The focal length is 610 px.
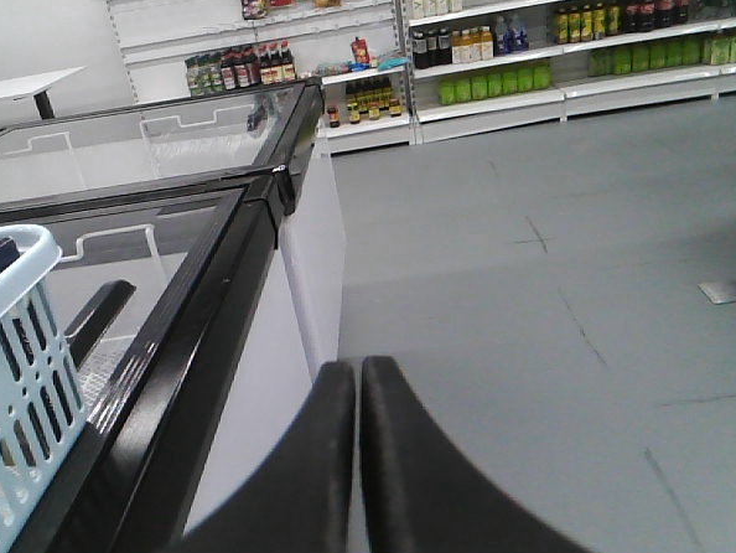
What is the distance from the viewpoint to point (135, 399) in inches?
19.12

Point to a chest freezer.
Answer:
[160,163]

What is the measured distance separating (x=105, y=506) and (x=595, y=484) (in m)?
1.241

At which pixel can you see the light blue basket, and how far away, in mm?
(22, 350), 387 mm

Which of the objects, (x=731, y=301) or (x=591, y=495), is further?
(x=731, y=301)

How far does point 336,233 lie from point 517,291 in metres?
0.780

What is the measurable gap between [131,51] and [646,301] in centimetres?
347.0

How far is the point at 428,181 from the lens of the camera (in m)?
3.217

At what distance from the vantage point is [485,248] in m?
2.444

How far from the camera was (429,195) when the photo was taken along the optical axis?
304.9 cm

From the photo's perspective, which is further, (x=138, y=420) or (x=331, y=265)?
(x=331, y=265)

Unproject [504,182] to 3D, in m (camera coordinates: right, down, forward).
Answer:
(0.677, -0.464, 3.030)

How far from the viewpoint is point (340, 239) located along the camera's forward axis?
1747mm

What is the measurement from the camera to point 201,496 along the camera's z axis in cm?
53.4

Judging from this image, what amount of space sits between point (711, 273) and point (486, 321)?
2.496 ft

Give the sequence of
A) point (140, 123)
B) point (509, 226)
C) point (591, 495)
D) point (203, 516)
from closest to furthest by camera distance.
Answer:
point (203, 516) → point (591, 495) → point (140, 123) → point (509, 226)

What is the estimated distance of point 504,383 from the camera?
1717 millimetres

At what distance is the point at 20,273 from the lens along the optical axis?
1.191 ft

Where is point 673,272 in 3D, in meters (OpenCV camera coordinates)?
(1.021, -0.016, 2.088)
